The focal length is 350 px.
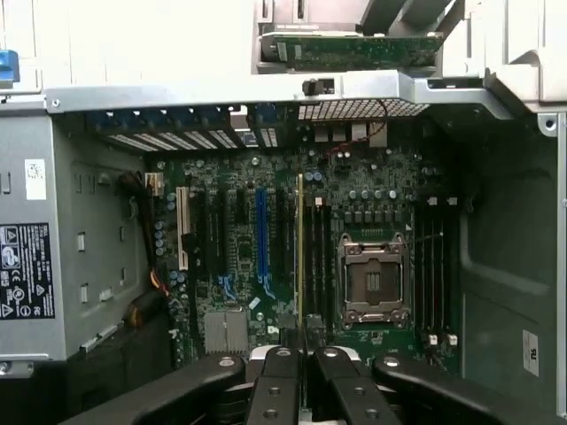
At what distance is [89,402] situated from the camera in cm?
23.9

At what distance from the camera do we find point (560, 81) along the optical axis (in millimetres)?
212

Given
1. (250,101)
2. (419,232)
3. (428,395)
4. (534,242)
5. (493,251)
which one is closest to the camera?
(428,395)

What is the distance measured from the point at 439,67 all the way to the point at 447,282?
0.23 metres

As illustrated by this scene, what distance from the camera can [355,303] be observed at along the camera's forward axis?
36.5cm

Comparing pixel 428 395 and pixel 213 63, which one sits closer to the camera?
pixel 428 395

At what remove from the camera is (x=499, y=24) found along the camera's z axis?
374mm

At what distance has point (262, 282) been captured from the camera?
0.37 metres

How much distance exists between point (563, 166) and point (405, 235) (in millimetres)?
165

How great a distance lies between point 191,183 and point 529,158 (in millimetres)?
302

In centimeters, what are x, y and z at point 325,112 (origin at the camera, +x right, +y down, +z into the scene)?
(3.8, -9.1, 30.6)

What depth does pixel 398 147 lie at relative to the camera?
36.4cm

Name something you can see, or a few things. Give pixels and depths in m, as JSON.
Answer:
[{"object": "case wall", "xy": [221, 92], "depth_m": 0.216}, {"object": "cpu socket", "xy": [371, 279], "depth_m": 0.366}, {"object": "mobo", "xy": [239, 256], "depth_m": 0.371}]

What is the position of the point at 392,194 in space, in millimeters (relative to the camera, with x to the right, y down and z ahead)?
(112, -23, 358)

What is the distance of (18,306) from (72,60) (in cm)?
28.4

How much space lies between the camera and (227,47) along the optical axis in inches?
14.86

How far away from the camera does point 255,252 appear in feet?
1.22

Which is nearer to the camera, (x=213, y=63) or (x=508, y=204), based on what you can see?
(x=508, y=204)
